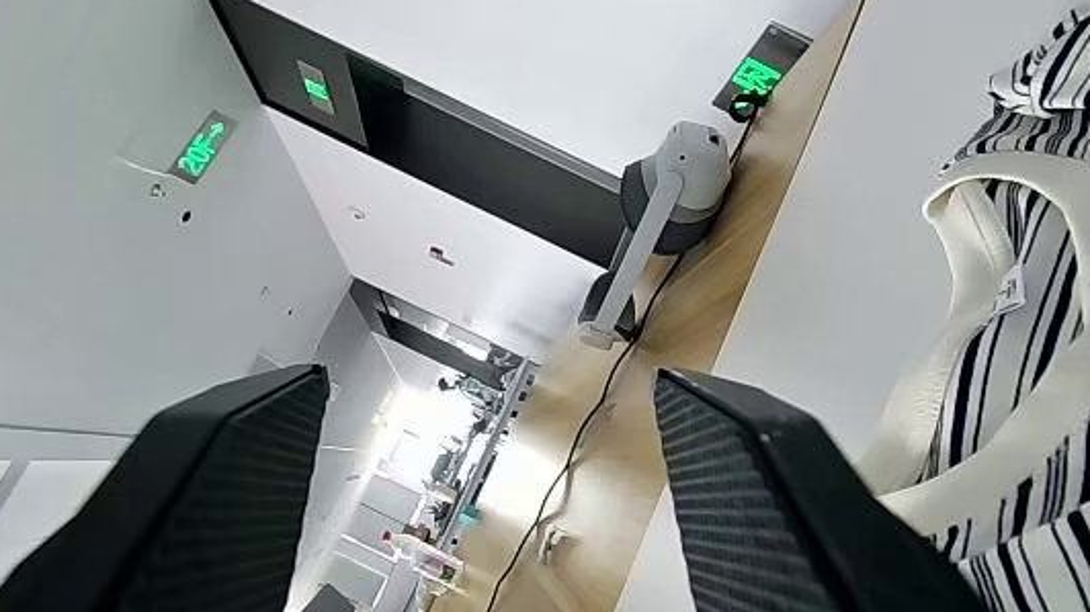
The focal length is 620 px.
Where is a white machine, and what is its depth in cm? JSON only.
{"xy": [673, 191], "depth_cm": 64.4}
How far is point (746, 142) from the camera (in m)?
0.713
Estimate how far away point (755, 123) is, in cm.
70.7
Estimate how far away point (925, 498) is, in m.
0.196
